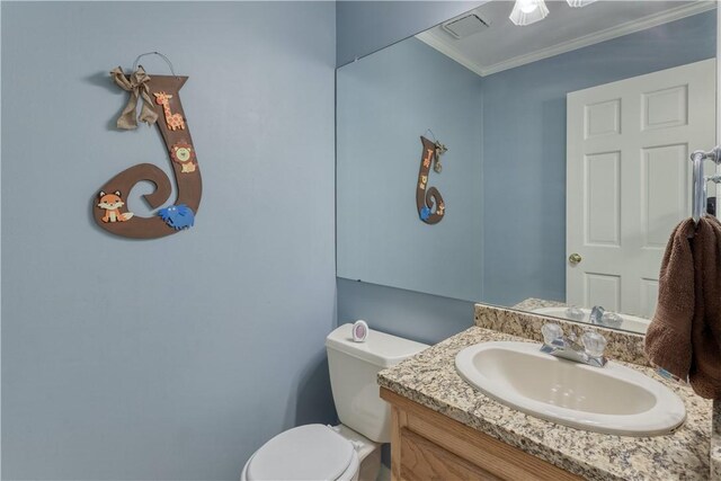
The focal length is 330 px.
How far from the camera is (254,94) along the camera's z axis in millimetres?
1353

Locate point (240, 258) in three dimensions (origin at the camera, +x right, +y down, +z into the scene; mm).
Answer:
(-492, 74, 1339)

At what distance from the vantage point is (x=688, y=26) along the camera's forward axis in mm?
845

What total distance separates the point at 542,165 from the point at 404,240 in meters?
0.65

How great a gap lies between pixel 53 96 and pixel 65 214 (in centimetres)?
35

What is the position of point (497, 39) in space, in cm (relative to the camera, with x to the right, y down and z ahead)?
(49, -71, 116)

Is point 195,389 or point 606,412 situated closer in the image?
point 606,412

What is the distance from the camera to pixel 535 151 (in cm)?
109

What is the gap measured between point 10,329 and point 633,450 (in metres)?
1.50

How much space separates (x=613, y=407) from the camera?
31.5 inches

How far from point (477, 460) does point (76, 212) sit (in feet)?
4.20

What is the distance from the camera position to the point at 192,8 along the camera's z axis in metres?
1.19

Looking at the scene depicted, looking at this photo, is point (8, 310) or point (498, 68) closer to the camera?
point (8, 310)

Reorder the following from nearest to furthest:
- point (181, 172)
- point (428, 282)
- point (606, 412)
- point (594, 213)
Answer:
point (606, 412) → point (594, 213) → point (181, 172) → point (428, 282)

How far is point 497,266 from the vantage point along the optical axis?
1.20 metres

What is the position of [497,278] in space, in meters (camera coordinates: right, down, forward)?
(0.50, 0.14, 1.19)

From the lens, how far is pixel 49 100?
37.6 inches

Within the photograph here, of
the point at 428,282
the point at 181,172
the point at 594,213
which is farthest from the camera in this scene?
the point at 428,282

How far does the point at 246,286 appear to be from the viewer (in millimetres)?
1355

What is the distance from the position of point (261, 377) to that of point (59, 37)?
1358 mm

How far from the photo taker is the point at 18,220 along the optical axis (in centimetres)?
92

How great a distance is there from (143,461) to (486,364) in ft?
3.96

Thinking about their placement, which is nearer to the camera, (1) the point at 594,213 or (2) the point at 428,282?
(1) the point at 594,213
